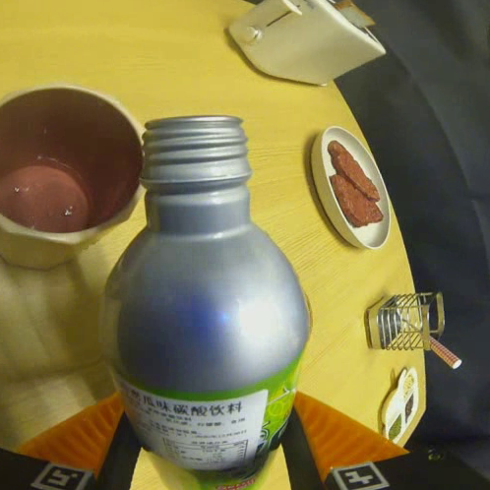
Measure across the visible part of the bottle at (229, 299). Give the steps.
Physical size ≈ 5.5 cm
Edges: (106, 340), (298, 277)
Size in pixels = sqrt((298 - 106)^2 + (340 - 277)^2) = 202 px
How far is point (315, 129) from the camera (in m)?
0.428
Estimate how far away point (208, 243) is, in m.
0.077
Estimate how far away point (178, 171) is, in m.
0.071
